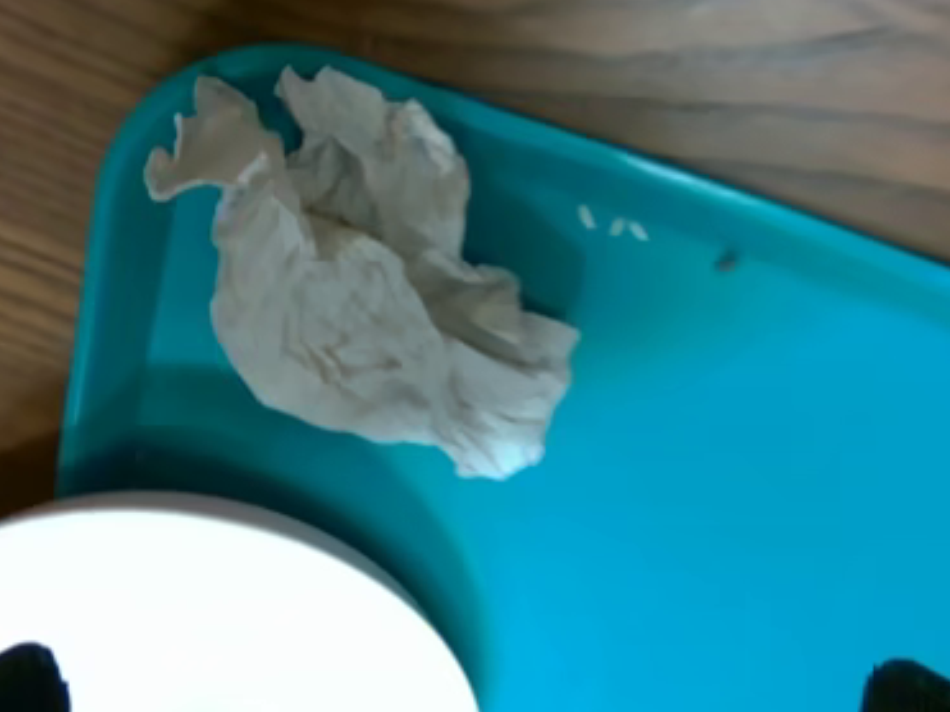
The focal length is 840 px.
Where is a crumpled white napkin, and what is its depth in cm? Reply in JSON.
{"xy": [372, 280], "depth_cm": 16.4}
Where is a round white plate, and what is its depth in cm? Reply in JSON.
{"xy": [154, 677], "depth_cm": 26.5}
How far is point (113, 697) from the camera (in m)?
0.269
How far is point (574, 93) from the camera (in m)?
0.191
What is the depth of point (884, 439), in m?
0.224
